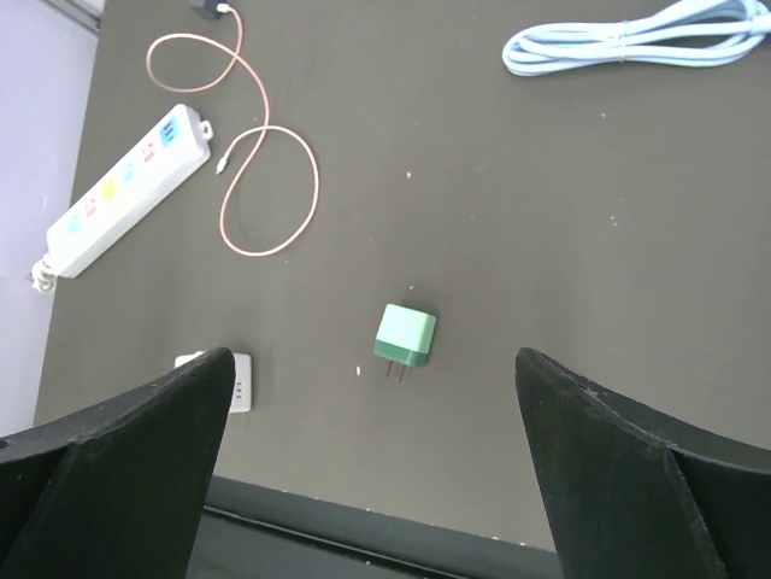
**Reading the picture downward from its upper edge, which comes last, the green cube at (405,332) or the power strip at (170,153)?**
the green cube

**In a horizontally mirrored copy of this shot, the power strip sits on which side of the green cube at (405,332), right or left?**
right

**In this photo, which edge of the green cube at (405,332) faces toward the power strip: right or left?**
left

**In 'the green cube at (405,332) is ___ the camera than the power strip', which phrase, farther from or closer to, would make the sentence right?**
closer to

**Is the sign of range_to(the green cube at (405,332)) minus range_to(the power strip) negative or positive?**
negative

